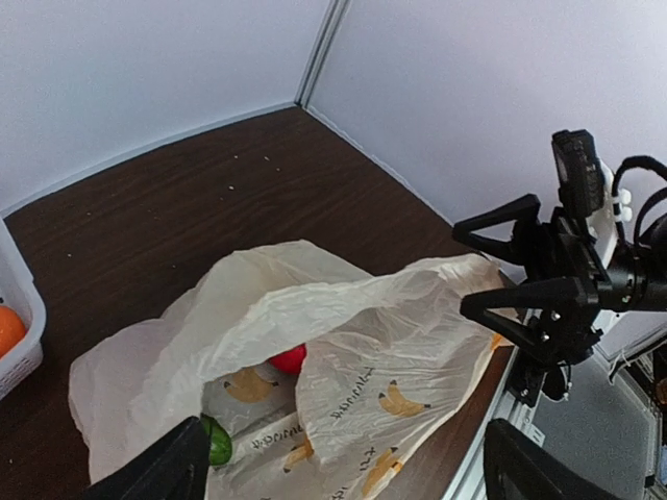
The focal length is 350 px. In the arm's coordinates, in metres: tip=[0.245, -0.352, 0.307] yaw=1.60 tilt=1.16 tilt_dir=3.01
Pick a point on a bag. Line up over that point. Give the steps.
Bag: at (394, 361)
Spot straight below the gripper: (250, 483)
Error right in the picture ≈ 0.116 m
Error up in the picture ≈ 0.120 m
Picture right, in the arm's axes = (cos(yaw), sin(yaw)) = (cos(1.60), sin(1.60)) = (-0.029, 1.000)
Picture up, in the arm's axes = (-sin(yaw), cos(yaw)) = (-1.000, -0.029)
Move = error right × picture right + error up × picture up = 0.116 × (-0.029, 1.000) + 0.120 × (-1.000, -0.029) = (-0.123, 0.113) m
Goal = tip + move = (0.245, -0.352) + (-0.123, 0.113) = (0.122, -0.239) m
Distance to move = √((-0.123)² + 0.113²) = 0.167 m
Lined up already (within 0.02 m)? 0.167 ≥ 0.02, so no
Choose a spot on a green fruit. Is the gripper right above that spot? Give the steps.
Green fruit: at (221, 442)
Spot straight below the gripper: (250, 483)
Error right in the picture ≈ -0.031 m
Error up in the picture ≈ 0.037 m
Picture right, in the arm's axes = (cos(yaw), sin(yaw)) = (cos(1.60), sin(1.60)) = (-0.029, 1.000)
Picture up, in the arm's axes = (-sin(yaw), cos(yaw)) = (-1.000, -0.029)
Move = error right × picture right + error up × picture up = -0.031 × (-0.029, 1.000) + 0.037 × (-1.000, -0.029) = (-0.036, -0.032) m
Goal = tip + move = (0.245, -0.352) + (-0.036, -0.032) = (0.209, -0.384) m
Distance to move = √((-0.036)² + (-0.032)²) = 0.048 m
Lined up (within 0.02 m)? 0.048 ≥ 0.02, so no
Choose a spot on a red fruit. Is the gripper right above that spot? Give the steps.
Red fruit: at (288, 361)
Spot straight below the gripper: (250, 483)
Error right in the picture ≈ 0.026 m
Error up in the picture ≈ 0.134 m
Picture right, in the arm's axes = (cos(yaw), sin(yaw)) = (cos(1.60), sin(1.60)) = (-0.029, 1.000)
Picture up, in the arm's axes = (-sin(yaw), cos(yaw)) = (-1.000, -0.029)
Move = error right × picture right + error up × picture up = 0.026 × (-0.029, 1.000) + 0.134 × (-1.000, -0.029) = (-0.135, 0.022) m
Goal = tip + move = (0.245, -0.352) + (-0.135, 0.022) = (0.110, -0.330) m
Distance to move = √((-0.135)² + 0.022²) = 0.137 m
Lined up (within 0.02 m)? 0.137 ≥ 0.02, so no
